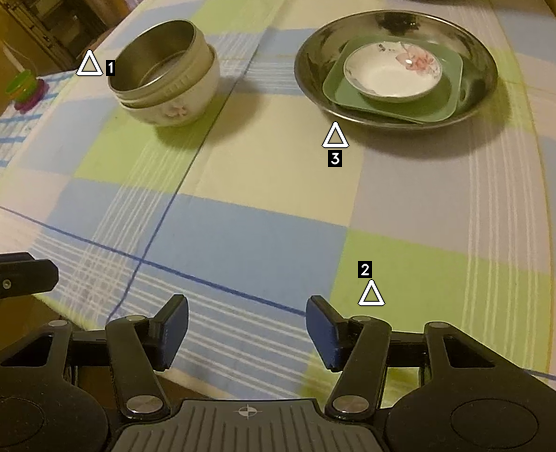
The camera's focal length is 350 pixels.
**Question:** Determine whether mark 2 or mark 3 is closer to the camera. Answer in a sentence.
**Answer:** Of the two, mark 2 and mark 3, the one nearest the camera is mark 2.

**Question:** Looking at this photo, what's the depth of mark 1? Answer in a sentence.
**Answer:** The photo places mark 1 at a depth of 58.1cm.

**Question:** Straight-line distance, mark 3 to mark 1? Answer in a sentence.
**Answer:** Mark 3 and mark 1 sit about 55.7cm from each other.

